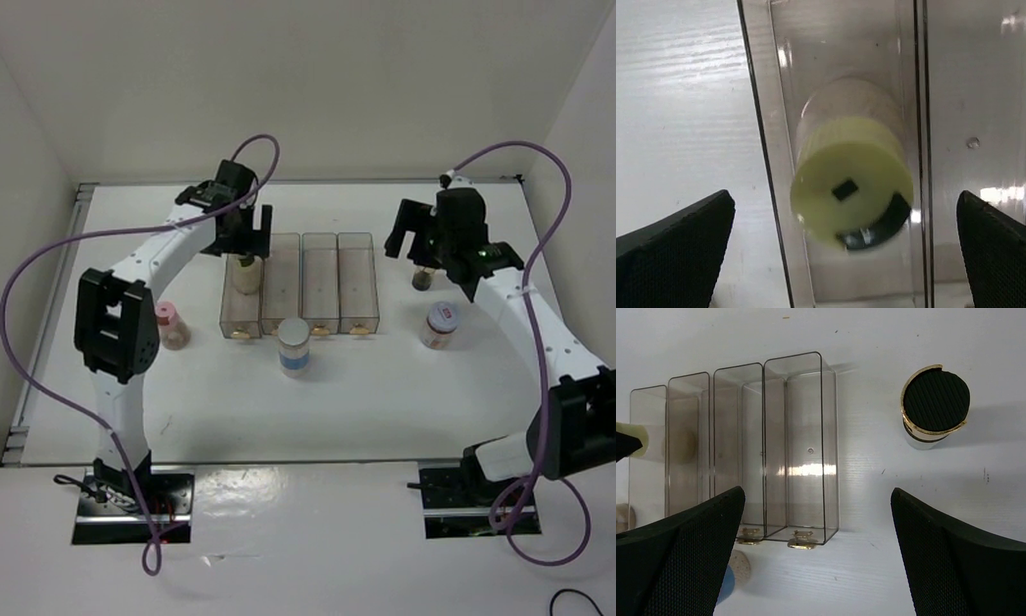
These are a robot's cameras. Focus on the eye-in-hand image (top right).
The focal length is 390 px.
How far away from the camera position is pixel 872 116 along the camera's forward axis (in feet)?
0.55

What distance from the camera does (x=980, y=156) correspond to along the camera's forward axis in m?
0.25

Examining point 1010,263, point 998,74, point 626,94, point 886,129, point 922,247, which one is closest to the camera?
point 1010,263

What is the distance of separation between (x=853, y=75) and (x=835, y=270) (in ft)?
0.47

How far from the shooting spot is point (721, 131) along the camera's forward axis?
0.832 ft

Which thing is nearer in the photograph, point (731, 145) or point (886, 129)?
point (886, 129)

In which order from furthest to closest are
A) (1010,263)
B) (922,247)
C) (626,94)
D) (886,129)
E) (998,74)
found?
1. (922,247)
2. (626,94)
3. (998,74)
4. (886,129)
5. (1010,263)

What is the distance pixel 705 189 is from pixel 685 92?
0.07 meters

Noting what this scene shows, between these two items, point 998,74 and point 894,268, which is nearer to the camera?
point 998,74

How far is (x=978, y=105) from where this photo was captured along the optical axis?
9.30 inches

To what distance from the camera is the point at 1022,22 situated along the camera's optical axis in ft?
0.71

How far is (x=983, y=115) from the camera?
23.8 centimetres

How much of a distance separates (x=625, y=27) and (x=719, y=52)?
5.6 cm

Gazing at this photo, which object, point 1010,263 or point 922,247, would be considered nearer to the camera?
point 1010,263

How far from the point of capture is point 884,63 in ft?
0.76

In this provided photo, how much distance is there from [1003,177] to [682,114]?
214 millimetres

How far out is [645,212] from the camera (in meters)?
0.28

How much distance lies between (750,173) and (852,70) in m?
0.10

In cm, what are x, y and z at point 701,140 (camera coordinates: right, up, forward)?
(-7.6, 0.9, 25.7)

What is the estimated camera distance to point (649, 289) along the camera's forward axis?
0.10 meters

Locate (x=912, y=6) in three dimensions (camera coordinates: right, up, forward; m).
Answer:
(0.054, 0.086, 0.220)

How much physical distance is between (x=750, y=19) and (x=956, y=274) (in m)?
0.23

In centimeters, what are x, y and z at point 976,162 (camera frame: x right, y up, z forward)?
(10.4, -0.6, 24.9)
